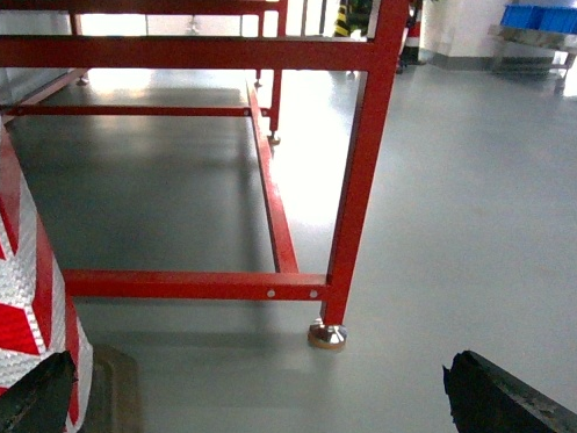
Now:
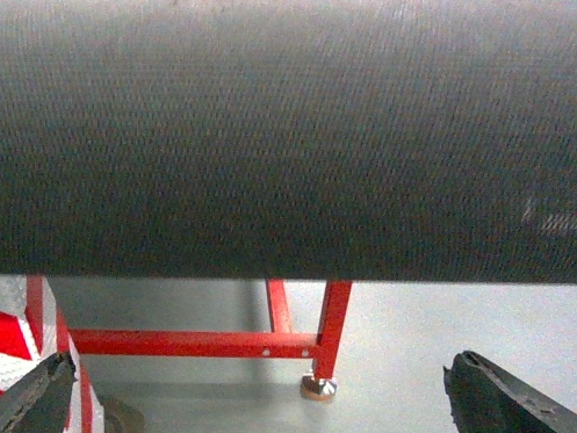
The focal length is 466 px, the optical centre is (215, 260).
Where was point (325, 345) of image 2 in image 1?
[335, 286]
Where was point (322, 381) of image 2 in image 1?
[331, 328]
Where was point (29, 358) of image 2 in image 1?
[1, 254]
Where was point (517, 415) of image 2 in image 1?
on the gripper
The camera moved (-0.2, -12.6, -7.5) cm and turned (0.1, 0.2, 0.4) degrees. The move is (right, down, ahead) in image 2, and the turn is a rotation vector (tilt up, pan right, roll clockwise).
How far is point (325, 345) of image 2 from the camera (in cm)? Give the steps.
In image 1: (335, 286)
Lens distortion: small
Corrected for the turn = (335, 286) rotated by (-0.1, -0.2, -0.4) degrees = (333, 286)
Disparity in y = 286 − 345 = -59 px
Pixels from centre = 286 − 260 = 26 px
Depth = (focal length × move down − pixels from centre × move ahead) ÷ disparity = (466 × (-12.6) − 26 × (-7.5)) ÷ (-59) = (-5871.6 − (-195)) ÷ (-59) = -5676.6 ÷ (-59) = 96.2 cm
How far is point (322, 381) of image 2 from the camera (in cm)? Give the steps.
In image 1: (331, 328)
Lens distortion: small
Corrected for the turn = (331, 328) rotated by (-0.1, -0.2, -0.4) degrees = (330, 328)
Disparity in y = 328 − 381 = -53 px
Pixels from centre = 328 − 260 = 68 px
Depth = (focal length × move down − pixels from centre × move ahead) ÷ disparity = (466 × (-12.6) − 68 × (-7.5)) ÷ (-53) = (-5871.6 − (-510)) ÷ (-53) = -5361.6 ÷ (-53) = 101.2 cm
